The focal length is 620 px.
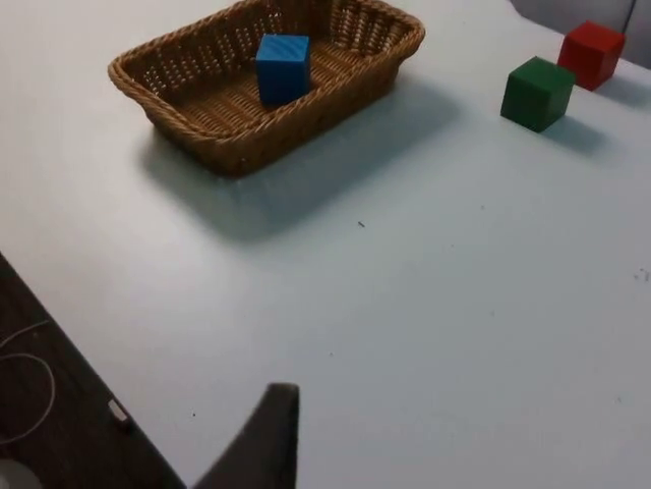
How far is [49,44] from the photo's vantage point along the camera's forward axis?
30.49 inches

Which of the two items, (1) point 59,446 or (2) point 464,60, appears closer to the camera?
(2) point 464,60

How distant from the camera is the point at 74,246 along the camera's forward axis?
0.539 meters

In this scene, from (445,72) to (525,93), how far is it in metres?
0.125

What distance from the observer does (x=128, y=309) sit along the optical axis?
491mm

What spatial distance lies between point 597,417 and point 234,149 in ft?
1.166

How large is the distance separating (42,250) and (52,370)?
92.7cm

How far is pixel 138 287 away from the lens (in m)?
0.506

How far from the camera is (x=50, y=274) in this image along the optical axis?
1.696 ft

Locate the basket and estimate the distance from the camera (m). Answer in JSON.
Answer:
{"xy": [234, 154], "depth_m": 0.555}

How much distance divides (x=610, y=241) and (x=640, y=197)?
7.4 cm

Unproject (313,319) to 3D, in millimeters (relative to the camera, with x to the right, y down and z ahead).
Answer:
(-8, 45, 482)

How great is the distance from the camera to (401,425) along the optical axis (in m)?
0.421

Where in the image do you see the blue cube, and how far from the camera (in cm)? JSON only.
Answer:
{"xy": [284, 68], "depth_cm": 62.7}

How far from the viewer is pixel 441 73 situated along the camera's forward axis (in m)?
0.722

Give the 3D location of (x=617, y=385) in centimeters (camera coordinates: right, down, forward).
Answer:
(20.7, 8.7, 44.3)

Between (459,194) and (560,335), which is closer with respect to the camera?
(560,335)

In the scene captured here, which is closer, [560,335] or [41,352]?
[560,335]

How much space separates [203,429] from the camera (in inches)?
16.55
